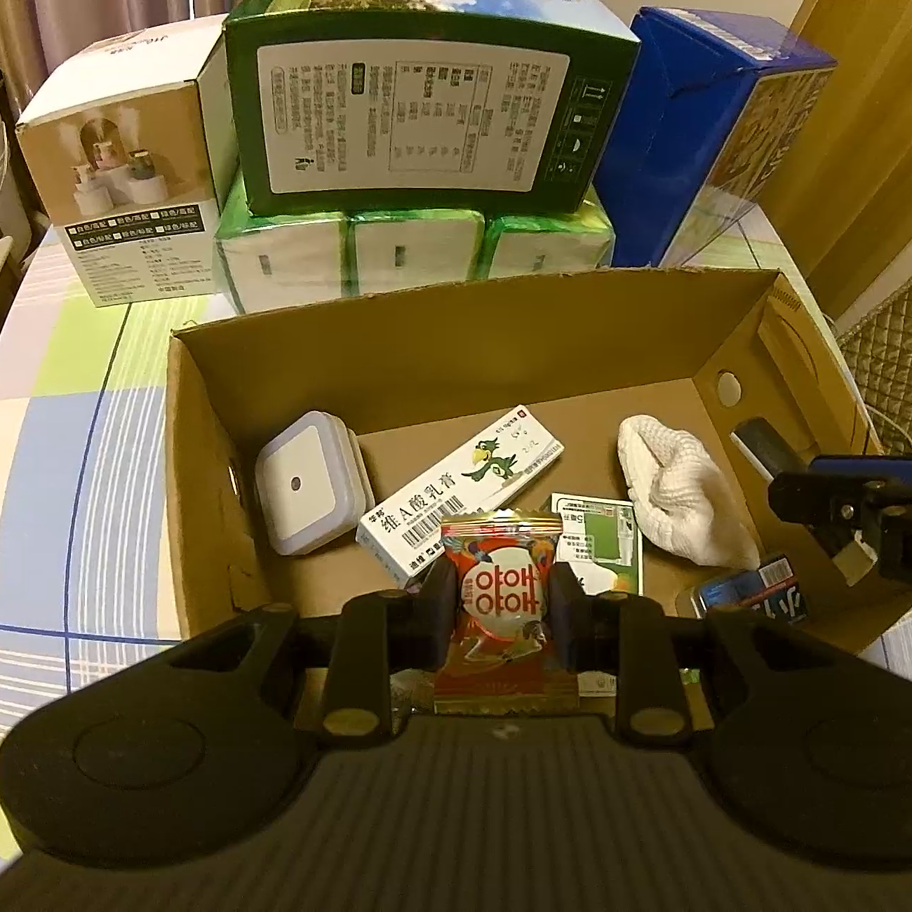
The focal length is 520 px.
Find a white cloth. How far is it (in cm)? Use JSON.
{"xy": [681, 485], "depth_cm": 26.9}
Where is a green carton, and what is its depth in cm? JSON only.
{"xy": [421, 106], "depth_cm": 22.0}
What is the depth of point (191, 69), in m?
0.19
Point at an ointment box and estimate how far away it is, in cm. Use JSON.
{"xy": [464, 485], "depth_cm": 28.0}
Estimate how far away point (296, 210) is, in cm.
26.4
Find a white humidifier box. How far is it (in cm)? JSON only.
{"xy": [127, 197], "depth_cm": 23.9}
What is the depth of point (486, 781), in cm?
5.0
